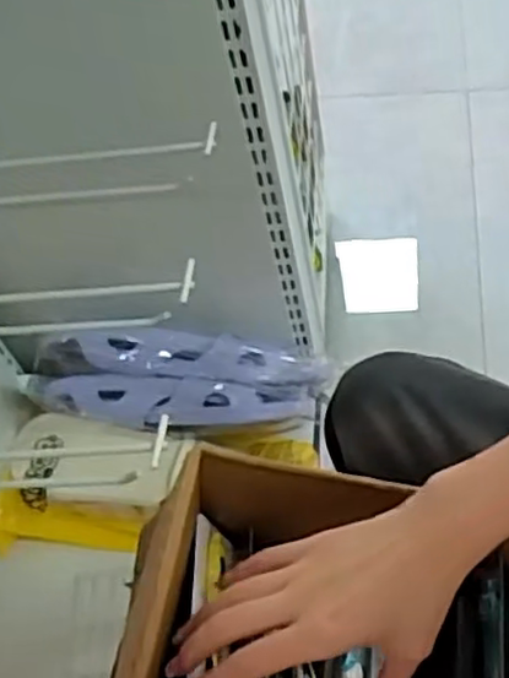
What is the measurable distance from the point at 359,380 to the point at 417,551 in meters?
0.283

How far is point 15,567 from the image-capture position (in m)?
0.911

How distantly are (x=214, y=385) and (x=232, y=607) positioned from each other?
1.814 ft

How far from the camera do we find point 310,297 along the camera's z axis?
40.03 inches

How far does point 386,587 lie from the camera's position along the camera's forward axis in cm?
37.3

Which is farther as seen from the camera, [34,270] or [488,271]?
[488,271]

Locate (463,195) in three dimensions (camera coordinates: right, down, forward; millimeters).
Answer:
(350, -231, 1402)

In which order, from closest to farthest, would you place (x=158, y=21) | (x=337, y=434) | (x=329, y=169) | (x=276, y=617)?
1. (x=276, y=617)
2. (x=337, y=434)
3. (x=158, y=21)
4. (x=329, y=169)

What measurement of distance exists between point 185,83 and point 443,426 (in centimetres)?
40.9

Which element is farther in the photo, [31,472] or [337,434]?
[31,472]

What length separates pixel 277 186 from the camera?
87.6 cm

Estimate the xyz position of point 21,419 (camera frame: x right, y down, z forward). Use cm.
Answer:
(-27.2, 10.4, 103.2)

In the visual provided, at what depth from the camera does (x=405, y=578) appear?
372 mm

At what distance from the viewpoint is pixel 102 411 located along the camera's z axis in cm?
96.3

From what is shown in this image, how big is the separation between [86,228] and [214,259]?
6.02 inches

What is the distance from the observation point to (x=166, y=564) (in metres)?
0.432

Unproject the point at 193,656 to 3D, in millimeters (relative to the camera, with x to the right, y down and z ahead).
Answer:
(-32, 162, 408)

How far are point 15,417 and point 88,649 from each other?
0.961 feet

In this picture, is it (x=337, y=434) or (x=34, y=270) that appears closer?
(x=337, y=434)

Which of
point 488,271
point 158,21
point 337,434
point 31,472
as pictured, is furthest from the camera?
point 488,271

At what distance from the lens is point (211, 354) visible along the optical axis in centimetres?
96.8

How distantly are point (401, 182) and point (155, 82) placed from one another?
2.502 ft

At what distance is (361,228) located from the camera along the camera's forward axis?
4.894 feet
